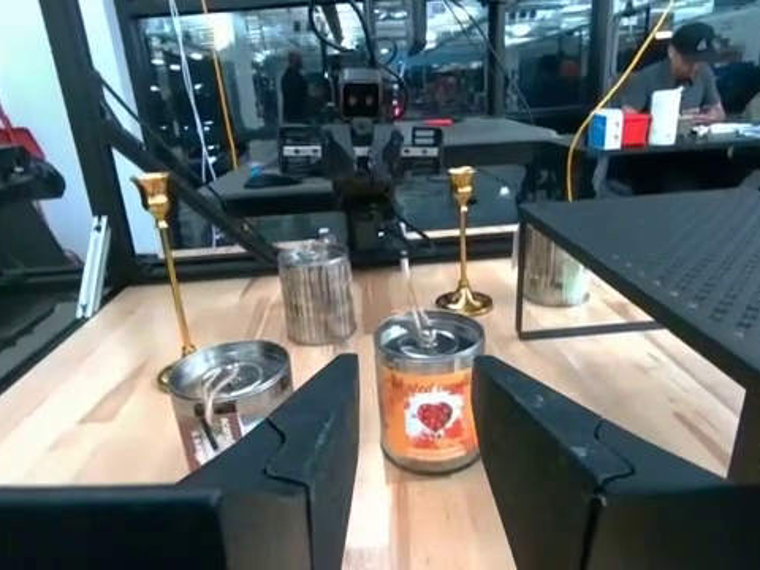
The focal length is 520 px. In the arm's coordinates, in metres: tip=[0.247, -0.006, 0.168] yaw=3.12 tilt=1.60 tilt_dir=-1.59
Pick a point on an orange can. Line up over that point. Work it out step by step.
Orange can: at (423, 369)
Going straight down, the gripper lands: below the image
Gap right in the image ≈ 0.011 m
Gap up in the image ≈ 0.191 m
Image right, in the arm's axes = (cos(yaw), sin(yaw)) = (cos(3.12), sin(3.12)) = (-1.000, 0.022)
Image up, in the arm's axes = (-sin(yaw), cos(yaw)) = (-0.022, -1.000)
Move = gap right × image right + gap up × image up = 0.011 × (-1.000, 0.022) + 0.191 × (-0.022, -1.000) = (-0.015, -0.191) m
Goal = tip + move = (0.247, -0.006) + (-0.015, -0.191) = (0.232, -0.197) m
Length of the move = √((-0.015)² + (-0.191)²) = 0.192 m
Lined up already (within 0.02 m)? 0.192 ≥ 0.02, so no
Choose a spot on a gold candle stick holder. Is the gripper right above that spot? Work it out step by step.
Gold candle stick holder: at (152, 182)
Going straight down, the gripper lands: below the image
Gap right in the image ≈ -0.197 m
Gap up in the image ≈ 0.336 m
Image right, in the arm's axes = (cos(yaw), sin(yaw)) = (cos(3.12), sin(3.12)) = (-1.000, 0.022)
Image up, in the arm's axes = (-sin(yaw), cos(yaw)) = (-0.022, -1.000)
Move = gap right × image right + gap up × image up = -0.197 × (-1.000, 0.022) + 0.336 × (-0.022, -1.000) = (0.190, -0.340) m
Goal = tip + move = (0.247, -0.006) + (0.190, -0.340) = (0.437, -0.346) m
Length of the move = √(0.190² + (-0.340)²) = 0.389 m
Lined up (within 0.02 m)? 0.389 ≥ 0.02, so no
